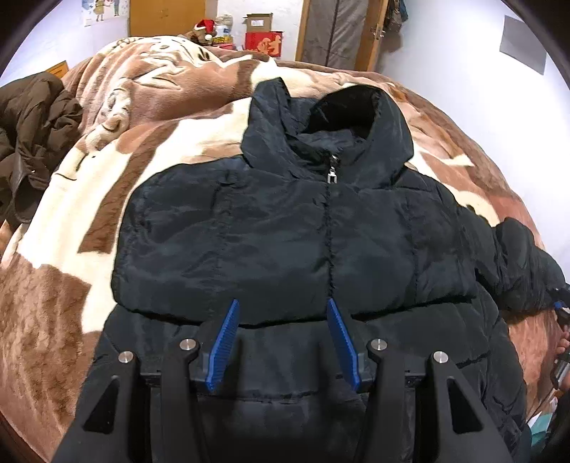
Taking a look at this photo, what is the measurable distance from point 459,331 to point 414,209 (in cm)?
14.6

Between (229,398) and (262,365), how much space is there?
3.6 cm

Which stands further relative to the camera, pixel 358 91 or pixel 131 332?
pixel 358 91

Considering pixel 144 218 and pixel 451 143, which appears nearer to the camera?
pixel 144 218

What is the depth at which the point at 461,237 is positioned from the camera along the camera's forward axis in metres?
0.223

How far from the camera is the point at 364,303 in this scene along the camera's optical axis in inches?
6.65

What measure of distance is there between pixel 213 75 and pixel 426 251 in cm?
56.0

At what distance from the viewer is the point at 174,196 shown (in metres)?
0.191

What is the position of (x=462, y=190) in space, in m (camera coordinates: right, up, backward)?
(0.375, 0.113, -0.330)

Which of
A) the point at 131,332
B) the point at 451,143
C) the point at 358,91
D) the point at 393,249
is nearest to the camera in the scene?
the point at 131,332

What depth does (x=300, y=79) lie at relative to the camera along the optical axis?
0.449 meters

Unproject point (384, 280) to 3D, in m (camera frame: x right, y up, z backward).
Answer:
(0.090, -0.031, -0.175)

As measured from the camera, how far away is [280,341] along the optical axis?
155 millimetres

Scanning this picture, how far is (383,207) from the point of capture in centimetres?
21.0

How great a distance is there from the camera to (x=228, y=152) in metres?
0.326

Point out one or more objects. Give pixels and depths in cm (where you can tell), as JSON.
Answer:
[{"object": "dark brown coat", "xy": [32, 135]}, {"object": "black puffer jacket", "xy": [303, 242], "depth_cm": 18.2}, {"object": "wooden door", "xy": [372, 37]}]

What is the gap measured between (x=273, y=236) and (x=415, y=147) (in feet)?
1.447

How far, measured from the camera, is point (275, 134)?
0.882 ft
